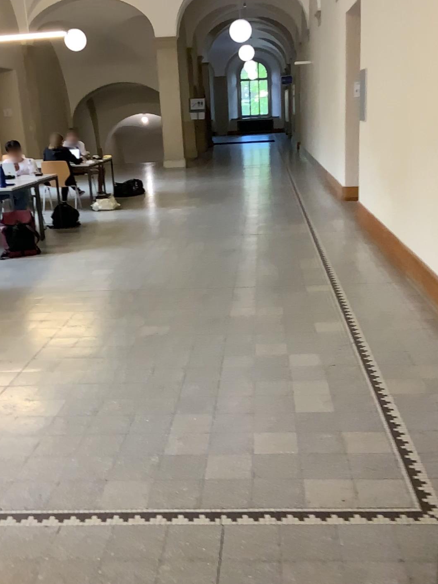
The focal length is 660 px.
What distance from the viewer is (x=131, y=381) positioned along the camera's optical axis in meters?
3.73

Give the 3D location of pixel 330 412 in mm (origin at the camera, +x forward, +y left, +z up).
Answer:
(3263, -549, -595)

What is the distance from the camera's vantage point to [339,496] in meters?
2.56

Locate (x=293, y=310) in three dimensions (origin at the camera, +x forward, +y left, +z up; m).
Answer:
(4.81, -0.54, -0.13)

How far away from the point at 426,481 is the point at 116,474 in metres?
1.26

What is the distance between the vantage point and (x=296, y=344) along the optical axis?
419 cm

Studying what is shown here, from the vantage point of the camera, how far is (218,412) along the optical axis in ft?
10.9

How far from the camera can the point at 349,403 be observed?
11.0 feet

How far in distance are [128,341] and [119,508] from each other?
6.26 ft

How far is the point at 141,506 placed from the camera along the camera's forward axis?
2555mm

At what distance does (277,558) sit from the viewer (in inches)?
87.4

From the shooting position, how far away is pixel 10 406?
11.4ft

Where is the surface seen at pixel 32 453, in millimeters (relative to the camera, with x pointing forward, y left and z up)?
(2989, 840, -726)

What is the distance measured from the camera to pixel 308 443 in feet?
9.76
